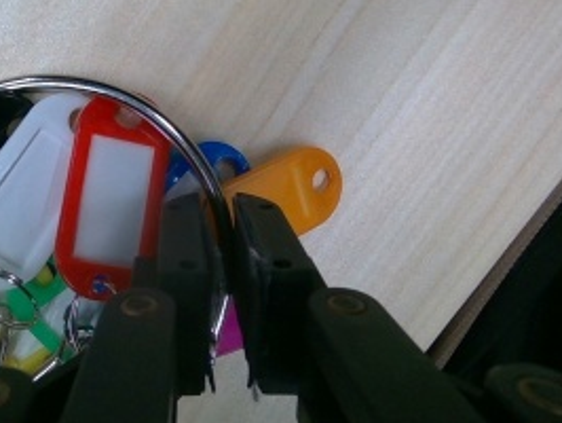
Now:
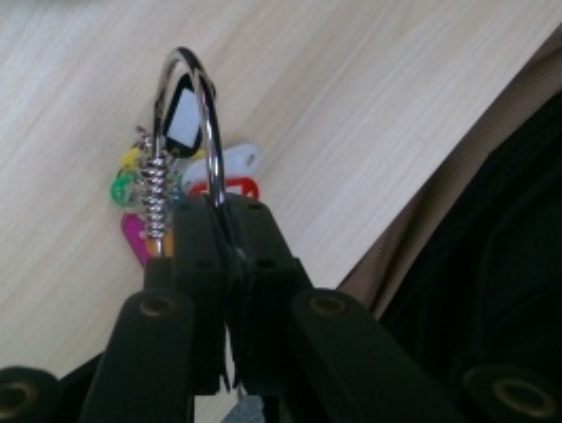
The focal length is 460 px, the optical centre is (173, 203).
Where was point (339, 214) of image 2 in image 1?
[381, 273]
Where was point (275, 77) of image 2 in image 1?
[230, 5]
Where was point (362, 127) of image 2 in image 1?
[422, 99]
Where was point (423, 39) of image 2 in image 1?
out of view
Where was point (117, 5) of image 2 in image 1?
out of view
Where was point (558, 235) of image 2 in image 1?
out of view
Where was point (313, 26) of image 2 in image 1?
out of view
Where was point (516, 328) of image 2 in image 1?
out of view
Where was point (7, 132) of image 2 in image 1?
out of view
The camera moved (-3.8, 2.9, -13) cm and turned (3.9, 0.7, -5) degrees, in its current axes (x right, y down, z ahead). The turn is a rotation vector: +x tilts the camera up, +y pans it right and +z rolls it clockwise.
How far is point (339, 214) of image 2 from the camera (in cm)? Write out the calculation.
In image 1: (381, 273)
Lens distortion: small
Corrected for the turn = (381, 273) rotated by (-3.9, -0.7, 5) degrees = (369, 323)
Disparity in y = 323 − 214 = 109 px
Pixels from centre = 323 − 203 = 120 px
Depth = (focal length × move down − pixels from centre × move ahead) / disparity = (460 × 2.9 − 120 × (-13)) / 109 = (1334 − (-1560)) / 109 = 2894 / 109 = 26.6 cm
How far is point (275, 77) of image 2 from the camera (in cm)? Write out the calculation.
In image 1: (230, 5)
Lens distortion: small
Corrected for the turn = (230, 5) rotated by (-3.9, -0.7, 5) degrees = (238, 47)
Disparity in x = 238 − 275 = -37 px
Pixels from centre = 238 − 173 = 65 px
Depth = (focal length × move right − pixels from centre × move ahead) / disparity = (460 × (-3.8) − 65 × (-13)) / (-37) = (-1748 − (-845)) / (-37) = -903 / (-37) = 24.4 cm
